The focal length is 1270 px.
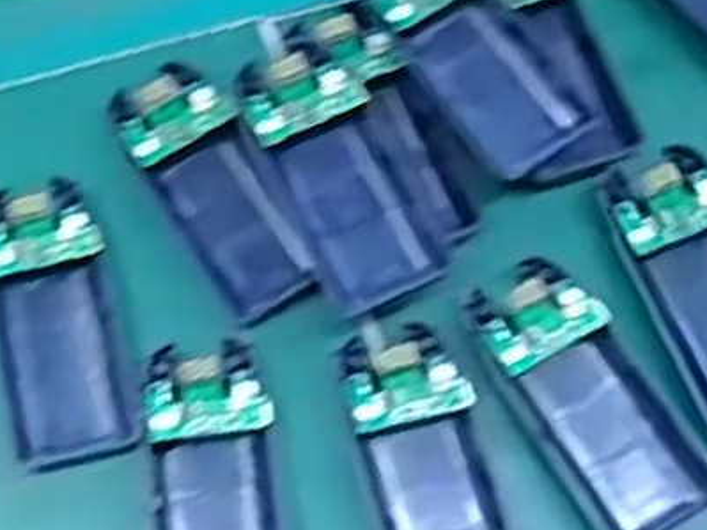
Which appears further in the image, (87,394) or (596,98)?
(596,98)

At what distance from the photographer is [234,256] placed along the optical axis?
0.463m

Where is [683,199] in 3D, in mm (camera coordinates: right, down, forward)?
(117, -24, 470)

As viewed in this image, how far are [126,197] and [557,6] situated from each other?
18.4cm

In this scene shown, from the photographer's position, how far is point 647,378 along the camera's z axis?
458 millimetres

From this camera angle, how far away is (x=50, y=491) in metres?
0.435

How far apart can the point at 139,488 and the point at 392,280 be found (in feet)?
0.372

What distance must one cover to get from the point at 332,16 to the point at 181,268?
0.116 meters

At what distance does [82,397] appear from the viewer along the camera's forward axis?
44.0 centimetres

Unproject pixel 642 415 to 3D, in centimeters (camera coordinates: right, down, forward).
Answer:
(9.9, 5.2, 45.6)

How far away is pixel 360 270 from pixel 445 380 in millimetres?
48

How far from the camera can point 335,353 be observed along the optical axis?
1.479 ft

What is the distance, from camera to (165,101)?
0.476 metres

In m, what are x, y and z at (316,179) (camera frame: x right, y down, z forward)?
(-0.014, -0.031, 0.465)

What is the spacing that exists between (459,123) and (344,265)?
0.074 metres

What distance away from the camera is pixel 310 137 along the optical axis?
46.7 cm

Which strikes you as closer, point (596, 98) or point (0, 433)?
point (0, 433)

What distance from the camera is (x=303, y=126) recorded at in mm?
462

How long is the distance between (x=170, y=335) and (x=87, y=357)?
1.20 inches

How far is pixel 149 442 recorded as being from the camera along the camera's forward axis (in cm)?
43.5
